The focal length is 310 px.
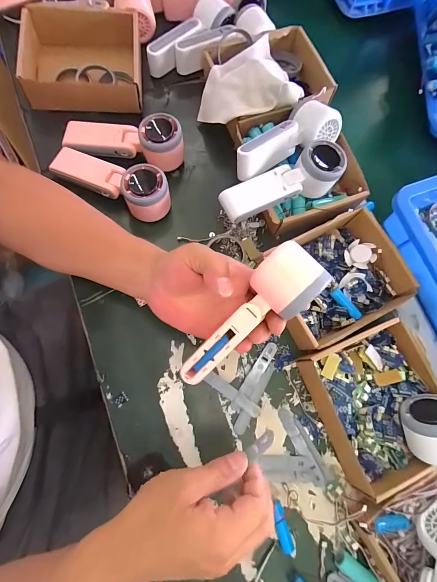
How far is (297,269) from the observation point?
0.863ft

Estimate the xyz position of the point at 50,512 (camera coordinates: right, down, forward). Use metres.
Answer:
(-0.240, 0.317, 0.436)

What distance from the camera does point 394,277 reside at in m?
0.412

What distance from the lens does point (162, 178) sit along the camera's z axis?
0.395 metres

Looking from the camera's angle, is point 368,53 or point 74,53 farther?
point 368,53

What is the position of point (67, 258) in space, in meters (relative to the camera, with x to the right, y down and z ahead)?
(-0.178, -0.038, 0.360)

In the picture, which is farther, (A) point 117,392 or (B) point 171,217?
(B) point 171,217

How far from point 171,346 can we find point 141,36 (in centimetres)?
49.8

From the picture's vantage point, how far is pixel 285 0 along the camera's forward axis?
632 millimetres

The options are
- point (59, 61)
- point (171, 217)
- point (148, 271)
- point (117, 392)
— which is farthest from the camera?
point (59, 61)

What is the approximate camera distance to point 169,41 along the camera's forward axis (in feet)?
1.524

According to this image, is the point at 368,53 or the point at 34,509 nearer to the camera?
the point at 34,509

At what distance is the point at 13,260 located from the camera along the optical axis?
1041 millimetres

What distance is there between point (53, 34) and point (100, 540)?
0.655 meters

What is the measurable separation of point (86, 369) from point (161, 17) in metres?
0.613

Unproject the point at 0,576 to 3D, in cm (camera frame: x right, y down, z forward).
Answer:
(-20.6, 27.1, 28.9)

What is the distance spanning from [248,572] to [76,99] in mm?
640

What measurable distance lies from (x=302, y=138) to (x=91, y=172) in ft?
0.960

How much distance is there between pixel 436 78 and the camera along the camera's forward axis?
0.477 metres

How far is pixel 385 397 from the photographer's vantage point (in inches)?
14.55

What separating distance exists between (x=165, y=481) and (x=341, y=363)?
242 mm

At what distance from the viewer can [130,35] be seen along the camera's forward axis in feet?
1.542

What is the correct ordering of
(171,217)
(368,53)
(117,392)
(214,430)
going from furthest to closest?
(368,53) → (171,217) → (214,430) → (117,392)
